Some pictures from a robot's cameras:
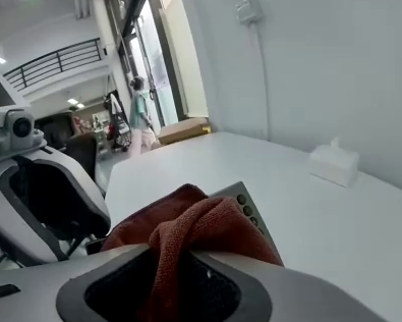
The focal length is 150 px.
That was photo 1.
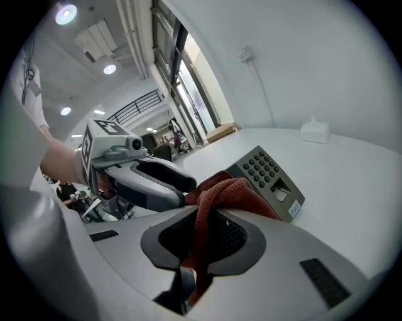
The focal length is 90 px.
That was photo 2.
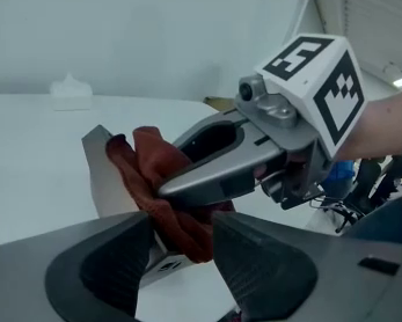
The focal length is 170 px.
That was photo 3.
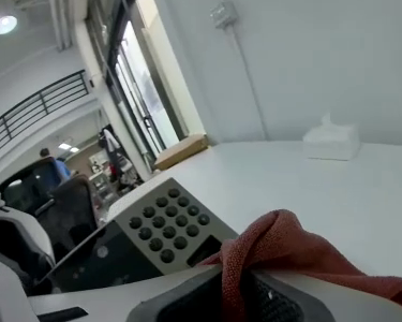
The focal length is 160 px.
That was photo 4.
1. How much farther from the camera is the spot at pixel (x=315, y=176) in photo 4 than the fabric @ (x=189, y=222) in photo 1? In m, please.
0.15 metres
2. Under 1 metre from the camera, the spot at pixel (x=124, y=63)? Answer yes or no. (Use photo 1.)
No
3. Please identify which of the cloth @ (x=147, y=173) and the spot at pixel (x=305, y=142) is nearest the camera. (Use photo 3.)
The spot at pixel (x=305, y=142)
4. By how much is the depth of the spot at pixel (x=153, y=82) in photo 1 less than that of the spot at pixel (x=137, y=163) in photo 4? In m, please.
1.75 metres
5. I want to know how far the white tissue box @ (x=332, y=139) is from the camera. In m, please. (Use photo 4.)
About 0.25 metres
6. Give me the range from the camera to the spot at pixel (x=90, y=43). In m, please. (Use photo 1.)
About 3.18 metres
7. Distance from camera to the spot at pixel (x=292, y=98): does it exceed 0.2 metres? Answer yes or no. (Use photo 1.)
Yes
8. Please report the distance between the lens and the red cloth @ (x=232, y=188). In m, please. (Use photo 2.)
About 0.10 metres
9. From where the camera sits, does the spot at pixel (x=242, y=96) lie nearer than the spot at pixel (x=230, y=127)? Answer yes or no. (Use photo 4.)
Yes
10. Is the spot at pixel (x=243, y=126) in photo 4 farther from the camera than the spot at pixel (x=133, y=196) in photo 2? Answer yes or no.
Yes
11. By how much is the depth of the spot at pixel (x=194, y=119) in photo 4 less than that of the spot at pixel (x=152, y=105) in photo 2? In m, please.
2.40 metres
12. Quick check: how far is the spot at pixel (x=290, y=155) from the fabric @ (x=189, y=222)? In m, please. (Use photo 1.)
About 0.47 metres
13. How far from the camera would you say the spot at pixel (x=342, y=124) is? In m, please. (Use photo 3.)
About 0.11 metres
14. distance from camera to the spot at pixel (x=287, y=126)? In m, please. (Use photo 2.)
About 0.45 metres
